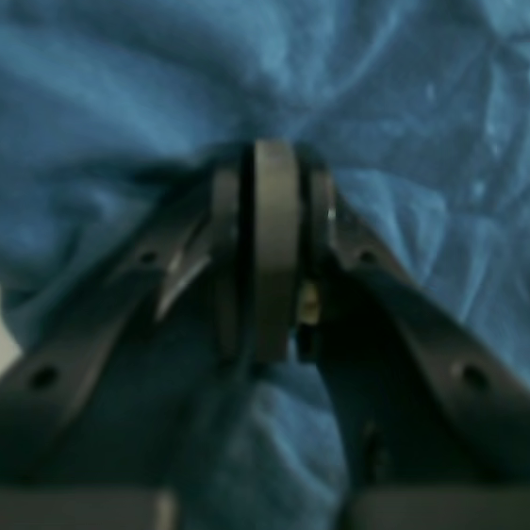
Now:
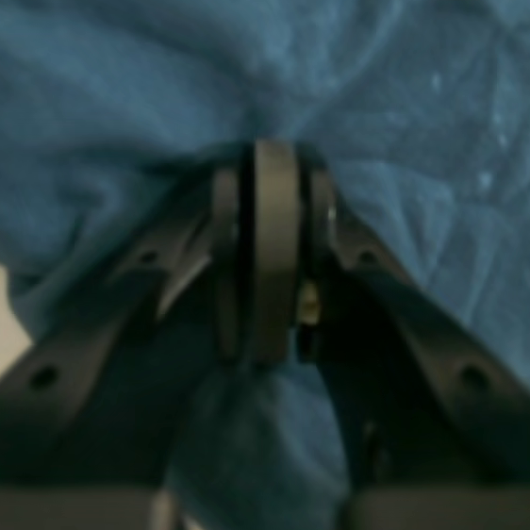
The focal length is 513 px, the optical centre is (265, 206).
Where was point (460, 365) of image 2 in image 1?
on the gripper
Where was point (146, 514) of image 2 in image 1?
on the gripper
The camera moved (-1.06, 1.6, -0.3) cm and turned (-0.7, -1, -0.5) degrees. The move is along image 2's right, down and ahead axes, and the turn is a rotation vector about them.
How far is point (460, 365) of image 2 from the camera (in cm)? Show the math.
Same point in image 1: it moves with the camera, so can't triangulate
Depth ≈ 6.4 cm
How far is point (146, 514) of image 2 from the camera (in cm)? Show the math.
Same point in image 1: it moves with the camera, so can't triangulate
Depth ≈ 4.0 cm
